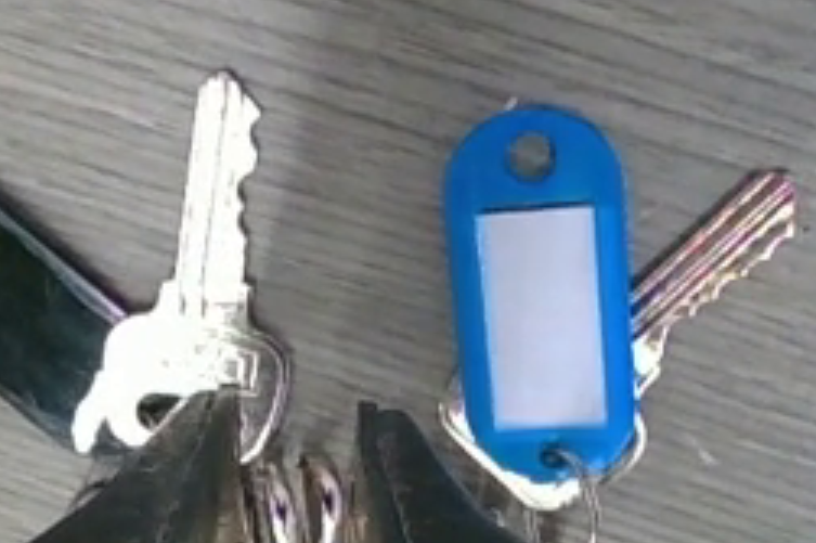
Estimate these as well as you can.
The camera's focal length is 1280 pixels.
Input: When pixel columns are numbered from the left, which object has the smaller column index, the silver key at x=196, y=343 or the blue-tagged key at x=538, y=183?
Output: the silver key
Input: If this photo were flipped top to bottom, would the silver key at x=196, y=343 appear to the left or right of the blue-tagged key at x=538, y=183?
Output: left
